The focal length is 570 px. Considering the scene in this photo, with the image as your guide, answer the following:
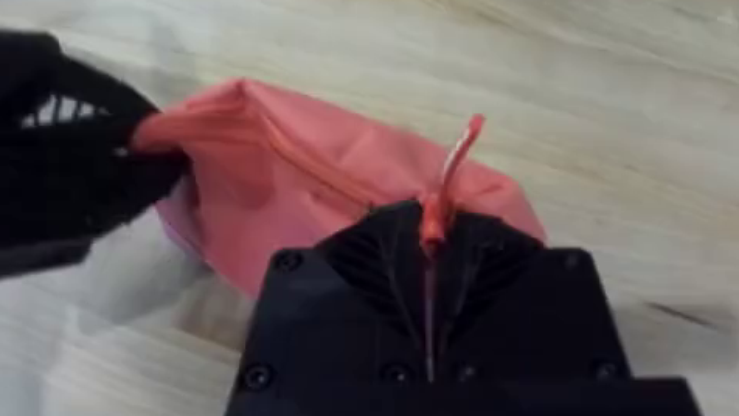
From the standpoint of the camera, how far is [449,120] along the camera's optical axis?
32.9 cm

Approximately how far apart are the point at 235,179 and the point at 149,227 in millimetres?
107

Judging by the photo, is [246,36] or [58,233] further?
[246,36]

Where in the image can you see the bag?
(295, 174)

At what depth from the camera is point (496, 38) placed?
337mm

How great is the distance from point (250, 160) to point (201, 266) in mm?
103

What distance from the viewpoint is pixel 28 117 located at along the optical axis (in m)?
0.232

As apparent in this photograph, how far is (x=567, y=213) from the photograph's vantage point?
0.993 feet

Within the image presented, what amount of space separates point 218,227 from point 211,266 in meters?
0.029

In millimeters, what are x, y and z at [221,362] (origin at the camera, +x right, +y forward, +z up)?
(-78, 316, -82)

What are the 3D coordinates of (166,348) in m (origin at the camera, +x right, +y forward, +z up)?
(-0.108, 0.324, -0.075)

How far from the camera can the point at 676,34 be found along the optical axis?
1.041 feet

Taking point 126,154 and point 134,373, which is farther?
point 134,373

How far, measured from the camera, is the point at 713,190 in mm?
291

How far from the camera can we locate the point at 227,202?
10.79 inches

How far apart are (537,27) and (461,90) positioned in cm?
6.3

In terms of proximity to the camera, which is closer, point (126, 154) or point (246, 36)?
point (126, 154)

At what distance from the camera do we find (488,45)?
0.337m
